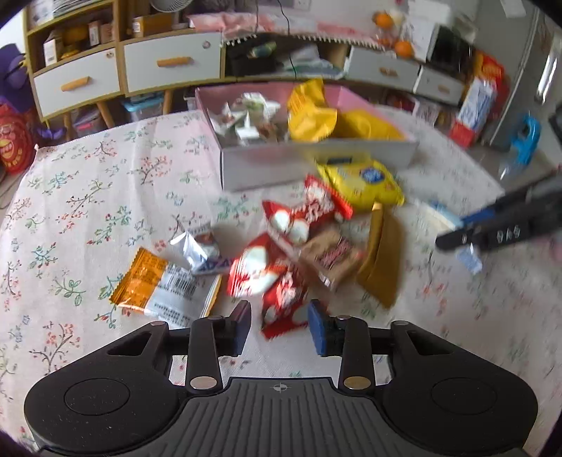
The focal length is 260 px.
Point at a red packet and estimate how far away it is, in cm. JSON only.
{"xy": [262, 262], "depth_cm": 15.6}
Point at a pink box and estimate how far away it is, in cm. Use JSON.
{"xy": [256, 165], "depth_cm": 22.7}
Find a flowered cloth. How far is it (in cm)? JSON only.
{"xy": [98, 197], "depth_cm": 22.2}
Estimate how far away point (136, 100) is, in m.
0.80
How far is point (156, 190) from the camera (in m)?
0.24
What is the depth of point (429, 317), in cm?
17.6
